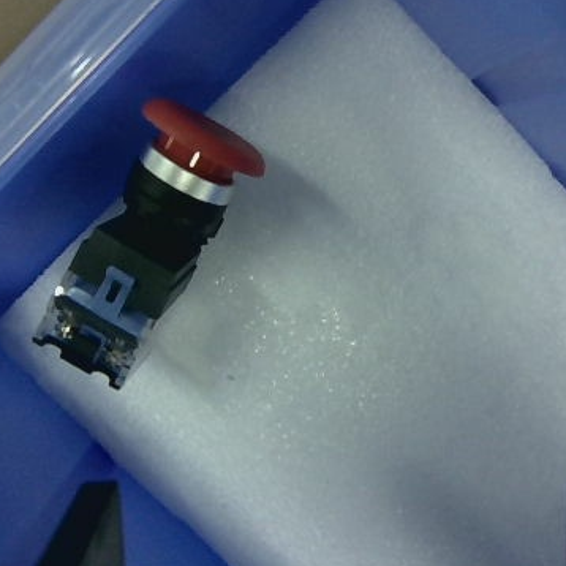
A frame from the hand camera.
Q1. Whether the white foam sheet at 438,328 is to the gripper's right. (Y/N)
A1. Y

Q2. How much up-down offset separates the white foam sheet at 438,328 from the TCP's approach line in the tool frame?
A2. Should be 1.8 centimeters up.

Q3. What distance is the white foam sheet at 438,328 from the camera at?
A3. Close to 23.6 centimeters.

